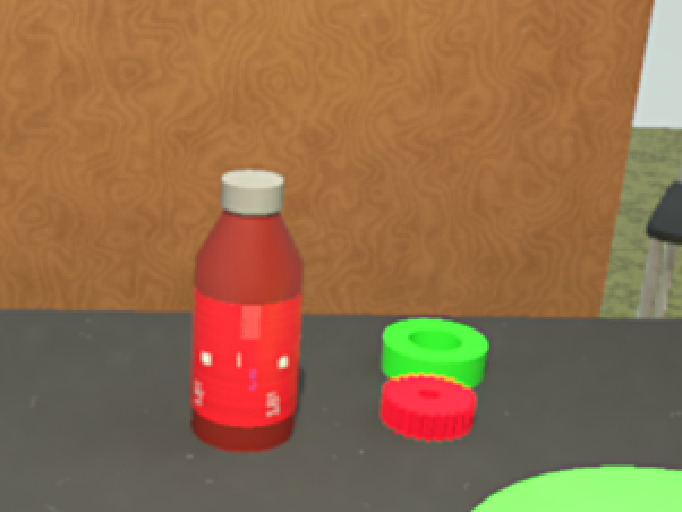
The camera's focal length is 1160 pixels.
Q: How far off is the spot at pixel (268,413) from whoever took this picture?
A: roughly 58 centimeters
Q: Work out how far the bottle at (245,320) is from the camera's viewpoint.
A: roughly 56 centimeters
Q: Camera distance of the gear at (427,406)?
A: roughly 62 centimeters
Q: Check which of the spot at pixel (356,216) and the spot at pixel (202,279) is farther from the camera.
A: the spot at pixel (356,216)
Q: Could you check if the spot at pixel (279,320) is closer to the camera than 100 centimeters?
A: yes
Q: Where along the depth axis is the spot at pixel (345,390), counting from the camera?
A: roughly 66 centimeters
